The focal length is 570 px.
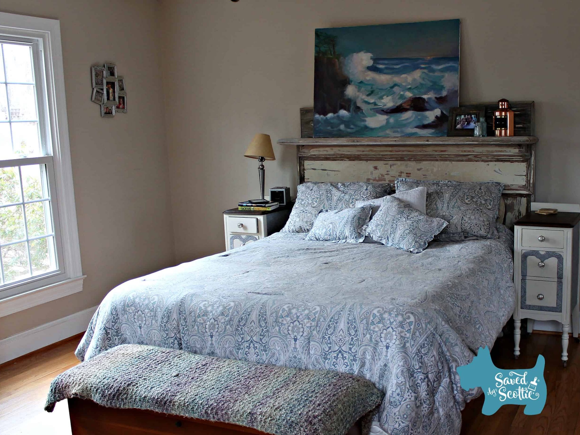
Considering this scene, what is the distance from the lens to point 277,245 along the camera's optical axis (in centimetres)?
370

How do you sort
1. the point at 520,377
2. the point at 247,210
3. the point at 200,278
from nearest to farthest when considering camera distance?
the point at 520,377 < the point at 200,278 < the point at 247,210

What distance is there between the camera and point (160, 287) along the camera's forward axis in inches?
110

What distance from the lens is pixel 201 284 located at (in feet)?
9.17

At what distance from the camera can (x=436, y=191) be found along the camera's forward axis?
3.82m

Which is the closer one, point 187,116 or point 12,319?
point 12,319

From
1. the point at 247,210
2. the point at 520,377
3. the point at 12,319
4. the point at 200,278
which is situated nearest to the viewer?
the point at 520,377

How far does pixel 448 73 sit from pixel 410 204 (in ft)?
3.34

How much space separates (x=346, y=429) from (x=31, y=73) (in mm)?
3191

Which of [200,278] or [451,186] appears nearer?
[200,278]

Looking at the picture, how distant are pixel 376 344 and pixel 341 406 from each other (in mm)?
340

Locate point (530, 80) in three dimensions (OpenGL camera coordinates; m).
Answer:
(1.61, 0.92, -3.83)

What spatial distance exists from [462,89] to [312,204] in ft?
4.34

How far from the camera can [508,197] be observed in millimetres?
3942

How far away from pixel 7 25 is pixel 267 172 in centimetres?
213

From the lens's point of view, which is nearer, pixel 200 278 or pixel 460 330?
pixel 460 330

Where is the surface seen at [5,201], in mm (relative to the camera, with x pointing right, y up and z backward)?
(-1847, 104, -3750)

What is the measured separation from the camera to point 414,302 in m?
2.35

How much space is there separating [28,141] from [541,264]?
3.39 metres

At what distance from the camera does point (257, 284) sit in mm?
2734

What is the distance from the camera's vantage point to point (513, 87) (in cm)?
388

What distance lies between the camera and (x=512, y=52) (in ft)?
12.7

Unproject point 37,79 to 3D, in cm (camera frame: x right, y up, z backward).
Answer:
(-170, 93, -388)
